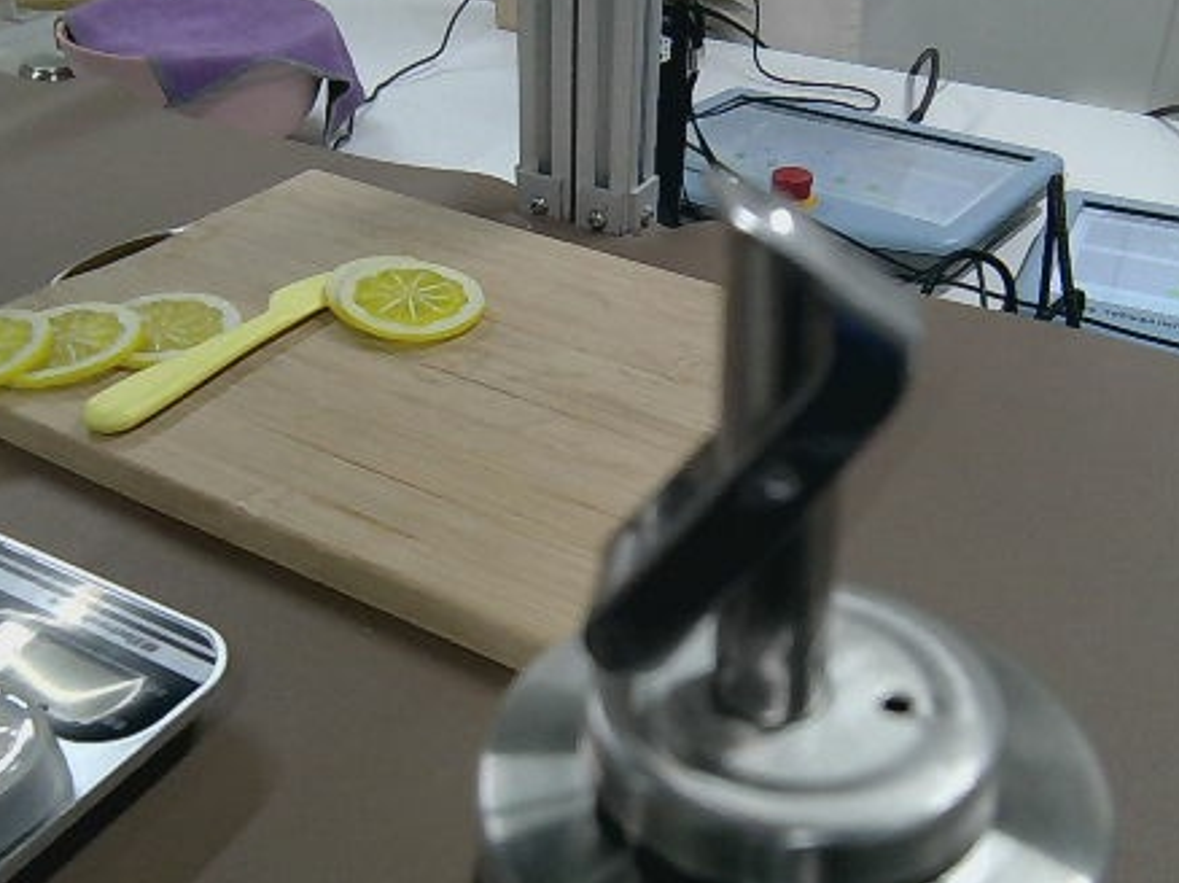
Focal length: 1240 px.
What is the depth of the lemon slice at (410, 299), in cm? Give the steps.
True span ≈ 6.3 cm
Endpoints: (329, 290), (484, 308)
Span in the image = √((484 - 329)² + (308 - 290)²) = 156 px
Depth = focal length · true span / span in the image = 1240 · 6.3 / 156 = 50.1 cm
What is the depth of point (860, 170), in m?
0.909
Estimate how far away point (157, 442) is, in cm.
43.0
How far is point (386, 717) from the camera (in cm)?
35.2
